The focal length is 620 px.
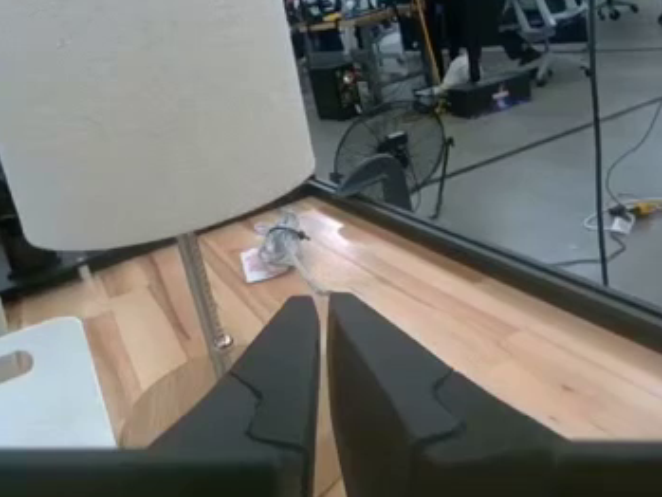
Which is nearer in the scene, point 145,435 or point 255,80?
point 255,80

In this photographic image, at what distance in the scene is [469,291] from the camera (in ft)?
1.707

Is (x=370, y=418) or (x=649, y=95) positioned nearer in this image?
(x=370, y=418)

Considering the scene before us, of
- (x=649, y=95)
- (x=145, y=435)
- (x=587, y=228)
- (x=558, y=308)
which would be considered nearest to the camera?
(x=145, y=435)

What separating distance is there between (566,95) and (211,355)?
4951 mm

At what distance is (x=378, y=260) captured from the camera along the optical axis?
23.81 inches

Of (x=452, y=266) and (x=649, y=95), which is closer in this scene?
(x=452, y=266)

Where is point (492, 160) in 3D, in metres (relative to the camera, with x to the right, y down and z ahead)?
(0.949, -0.530, 3.763)

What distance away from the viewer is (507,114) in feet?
15.235

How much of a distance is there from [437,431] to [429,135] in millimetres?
3087

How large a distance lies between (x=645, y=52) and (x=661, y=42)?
0.726 ft

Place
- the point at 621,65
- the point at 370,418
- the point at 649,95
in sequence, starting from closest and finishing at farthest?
the point at 370,418 < the point at 649,95 < the point at 621,65

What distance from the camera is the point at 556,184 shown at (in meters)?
3.217

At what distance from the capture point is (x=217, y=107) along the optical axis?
0.250 metres

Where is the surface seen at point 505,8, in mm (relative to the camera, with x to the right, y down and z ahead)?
(1422, -1976, 5112)

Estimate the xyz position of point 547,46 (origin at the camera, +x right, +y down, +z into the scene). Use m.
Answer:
(1.763, -1.666, 5.167)

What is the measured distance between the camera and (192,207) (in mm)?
255

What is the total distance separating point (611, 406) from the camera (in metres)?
0.372

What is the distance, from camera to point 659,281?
7.277ft

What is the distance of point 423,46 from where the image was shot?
16.208 ft

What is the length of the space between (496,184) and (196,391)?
3173mm

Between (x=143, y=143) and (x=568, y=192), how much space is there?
3.129 m

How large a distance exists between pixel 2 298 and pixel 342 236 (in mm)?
404
